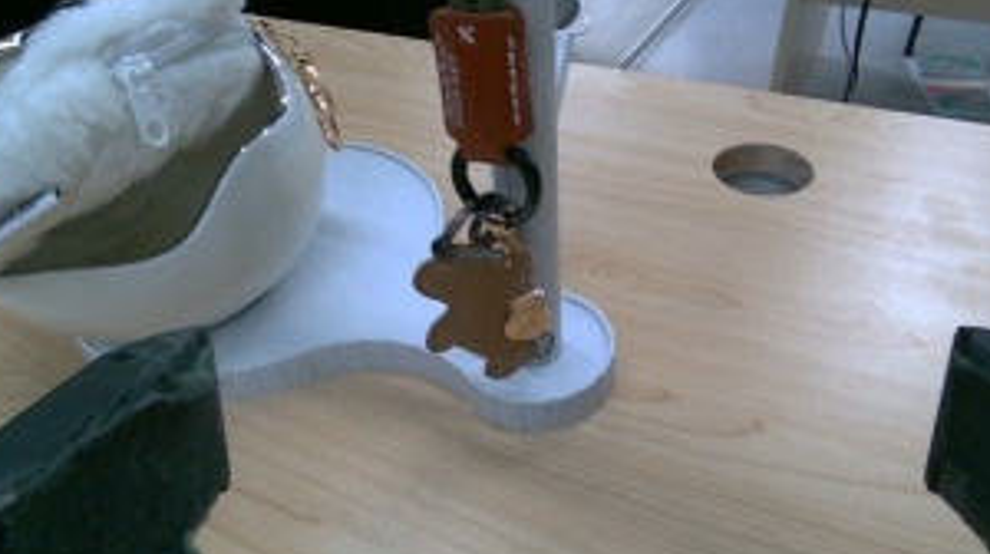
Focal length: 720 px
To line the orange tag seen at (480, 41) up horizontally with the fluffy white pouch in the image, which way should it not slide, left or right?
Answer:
right
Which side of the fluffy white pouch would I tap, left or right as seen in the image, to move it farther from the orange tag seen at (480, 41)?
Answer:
right
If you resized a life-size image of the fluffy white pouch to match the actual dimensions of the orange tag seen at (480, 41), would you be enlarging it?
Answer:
no
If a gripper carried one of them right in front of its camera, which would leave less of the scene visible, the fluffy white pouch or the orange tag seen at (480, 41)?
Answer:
the fluffy white pouch
